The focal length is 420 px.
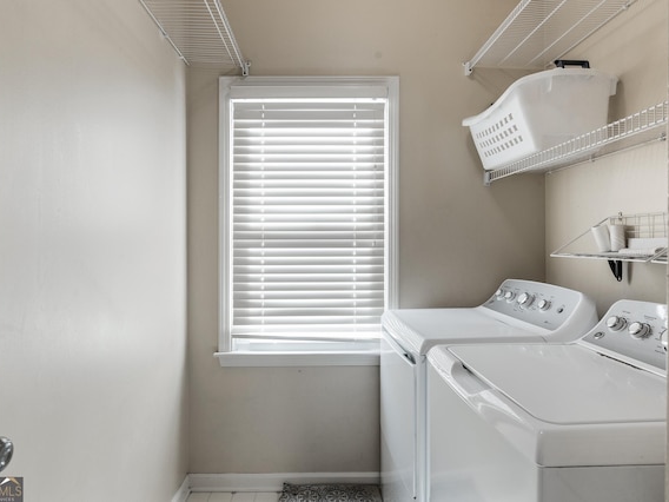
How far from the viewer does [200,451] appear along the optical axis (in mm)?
2194

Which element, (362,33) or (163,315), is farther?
(362,33)

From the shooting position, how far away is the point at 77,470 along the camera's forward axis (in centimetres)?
114

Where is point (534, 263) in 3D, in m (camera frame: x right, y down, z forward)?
(1.05, 0.06, 2.24)

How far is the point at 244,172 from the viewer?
220 centimetres

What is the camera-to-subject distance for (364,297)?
224 cm

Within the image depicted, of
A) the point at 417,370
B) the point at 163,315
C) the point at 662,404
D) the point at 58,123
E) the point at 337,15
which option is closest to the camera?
the point at 662,404

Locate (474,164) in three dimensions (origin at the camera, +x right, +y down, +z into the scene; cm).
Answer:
(73, -45, 222)

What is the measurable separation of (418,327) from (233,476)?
1341 mm

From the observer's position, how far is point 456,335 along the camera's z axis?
4.97 ft

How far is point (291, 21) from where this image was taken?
7.12 feet

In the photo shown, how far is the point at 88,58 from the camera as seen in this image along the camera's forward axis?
1.20 m

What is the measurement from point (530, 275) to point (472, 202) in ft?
1.61

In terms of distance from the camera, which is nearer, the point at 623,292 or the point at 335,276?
the point at 623,292

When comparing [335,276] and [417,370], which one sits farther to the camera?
[335,276]

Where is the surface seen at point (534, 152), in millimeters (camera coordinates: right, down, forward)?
(807, -398, 1722)

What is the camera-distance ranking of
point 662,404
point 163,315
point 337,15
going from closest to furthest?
point 662,404
point 163,315
point 337,15

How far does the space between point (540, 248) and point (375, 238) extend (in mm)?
870

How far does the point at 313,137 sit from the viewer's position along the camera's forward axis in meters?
2.21

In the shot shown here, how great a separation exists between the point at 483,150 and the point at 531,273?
0.70 metres

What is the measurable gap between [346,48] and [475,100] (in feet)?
2.36

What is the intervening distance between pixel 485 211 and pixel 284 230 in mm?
1063

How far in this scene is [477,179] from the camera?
2.22 metres
